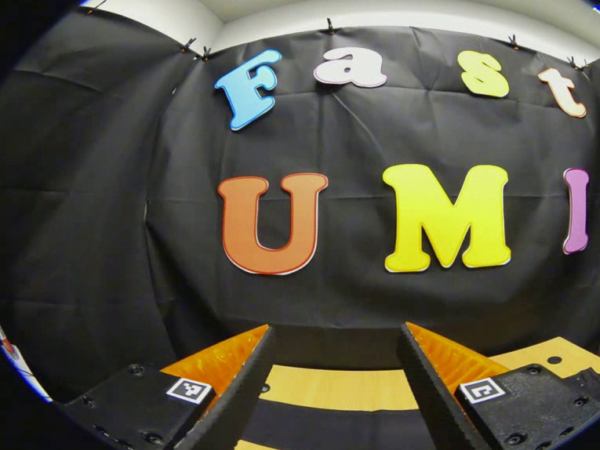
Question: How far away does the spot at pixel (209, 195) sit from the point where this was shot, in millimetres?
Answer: Its depth is about 721 mm.

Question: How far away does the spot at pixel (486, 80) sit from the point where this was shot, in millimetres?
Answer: Its depth is about 529 mm.

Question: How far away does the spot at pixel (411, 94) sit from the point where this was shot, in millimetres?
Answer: Its depth is about 604 mm.

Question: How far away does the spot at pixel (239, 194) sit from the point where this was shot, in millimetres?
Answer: Its depth is about 696 mm.

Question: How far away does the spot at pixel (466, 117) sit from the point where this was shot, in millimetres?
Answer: Its depth is about 554 mm.

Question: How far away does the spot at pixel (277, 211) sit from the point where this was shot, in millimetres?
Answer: Its depth is about 668 mm.

